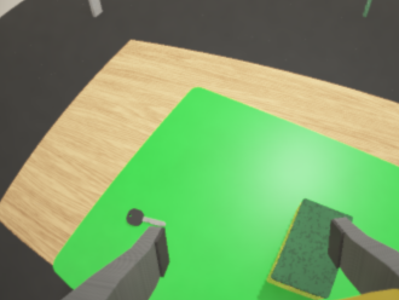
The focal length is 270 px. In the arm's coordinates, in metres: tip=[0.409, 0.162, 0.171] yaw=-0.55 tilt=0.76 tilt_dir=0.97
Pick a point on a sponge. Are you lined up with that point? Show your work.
Sponge: pixel (308, 253)
Where the gripper would land if lowered vertically: (235, 282)
Offset right in the picture ≈ 0.084 m
Offset up in the picture ≈ 0.025 m
Picture right, in the arm's axes = (cos(yaw), sin(yaw)) = (cos(-0.55), sin(-0.55)) = (0.853, -0.523)
Picture up, in the arm's axes = (-sin(yaw), cos(yaw)) = (0.523, 0.853)
Move = offset right · picture right + offset up · picture up = 0.084 · (0.853, -0.523) + 0.025 · (0.523, 0.853) = (0.085, -0.023) m
Goal = tip + move = (0.409, 0.162) + (0.085, -0.023) = (0.494, 0.139) m
Length of the move = √(0.085² + (-0.023)²) = 0.088 m
Lined up (within 0.02 m)? 0.088 ≥ 0.02, so no
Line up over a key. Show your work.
Key: pixel (141, 218)
Where the gripper would land if lowered vertically: (235, 282)
Offset right in the picture ≈ -0.128 m
Offset up in the picture ≈ 0.084 m
Picture right, in the arm's axes = (cos(yaw), sin(yaw)) = (cos(-0.55), sin(-0.55)) = (0.853, -0.523)
Picture up, in the arm's axes = (-sin(yaw), cos(yaw)) = (0.523, 0.853)
Move = offset right · picture right + offset up · picture up = -0.128 · (0.853, -0.523) + 0.084 · (0.523, 0.853) = (-0.065, 0.139) m
Goal = tip + move = (0.409, 0.162) + (-0.065, 0.139) = (0.344, 0.301) m
Length of the move = √((-0.065)² + 0.139²) = 0.153 m
Lined up before the move (within 0.02 m)? 0.153 ≥ 0.02, so no
